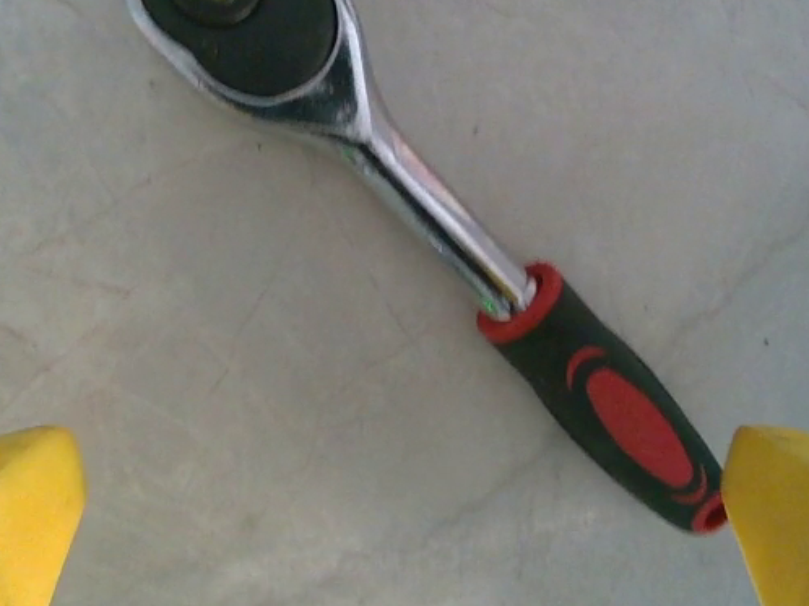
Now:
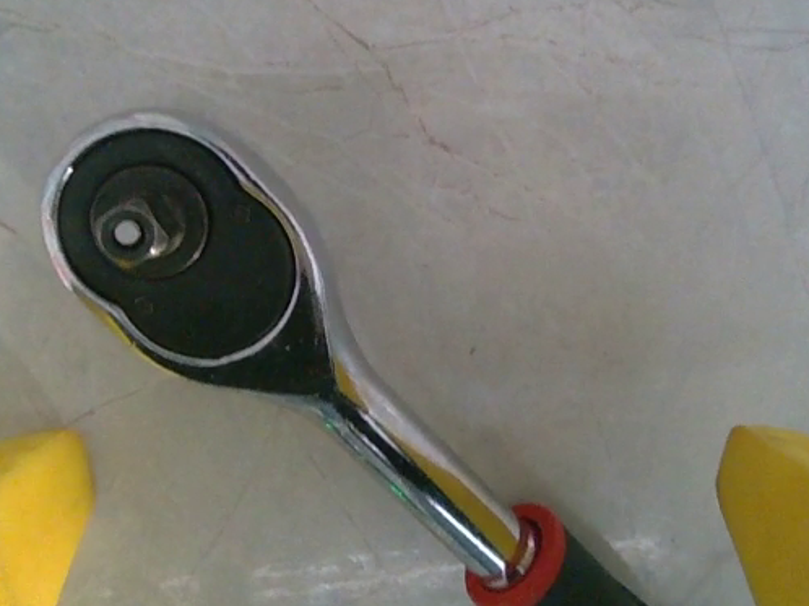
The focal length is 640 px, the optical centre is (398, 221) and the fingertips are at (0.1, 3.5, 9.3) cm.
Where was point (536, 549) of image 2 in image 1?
[537, 291]
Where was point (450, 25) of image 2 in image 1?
out of view
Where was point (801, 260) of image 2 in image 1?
[742, 60]
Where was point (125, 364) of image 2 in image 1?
[179, 134]
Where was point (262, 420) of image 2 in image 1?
[298, 189]
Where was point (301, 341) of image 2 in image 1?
[342, 83]
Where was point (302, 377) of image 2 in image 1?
[341, 117]
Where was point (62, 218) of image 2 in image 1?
out of view
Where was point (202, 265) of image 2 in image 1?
[258, 16]
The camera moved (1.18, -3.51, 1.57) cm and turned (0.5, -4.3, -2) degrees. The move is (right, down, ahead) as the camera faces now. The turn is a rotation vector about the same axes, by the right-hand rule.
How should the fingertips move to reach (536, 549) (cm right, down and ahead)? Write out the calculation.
Same point in image 1: (537, 291)
Lens distortion: small
Corrected for the turn = (537, 291) rotated by (-0.5, 4.3, 2) degrees = (586, 304)
Shift in y = 304 - 549 = -245 px
Pixels from centre = 304 - 221 = 83 px
Depth = (focal length · move down - pixels from centre · move ahead) / shift = (640 · (-3.51) - 83 · 1.57) / (-245) = (-2246.4 - 130.31) / (-245) = -2376.71 / (-245) = 9.7 cm
Right of the camera = (x - centre x) · depth / focal length = (536 - 398) · 9.7 / 640 = 2.1 cm
Down from the camera = (y - centre y) · depth / focal length = (549 - 221) · 9.7 / 640 = 5.0 cm
From the fingertips = (right, down, depth) - fingertips = (2.1, 5.0, 9.7) - (0.1, 3.5, 9.3) = (2.0, 1.5, 0.4) cm
If I closed now, would that point be between the fingertips? maybe
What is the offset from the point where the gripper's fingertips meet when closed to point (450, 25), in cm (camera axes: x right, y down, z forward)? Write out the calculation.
Same point in image 1: out of view, so can't triangulate
Depth by eye ≈ 9.2 cm
Right of the camera = (x - centre x) · depth / focal length = (450 - 398) · 9.2 / 640 = 0.7 cm
Down from the camera = (y - centre y) · depth / focal length = (25 - 221) · 9.2 / 640 = -2.8 cm
From the fingertips = (right, down, depth) - fingertips = (0.7, -2.8, 9.2) - (0.1, 3.5, 9.3) = (0.6, -6.3, -0.1) cm
If I closed now, would that point be between the fingertips? no
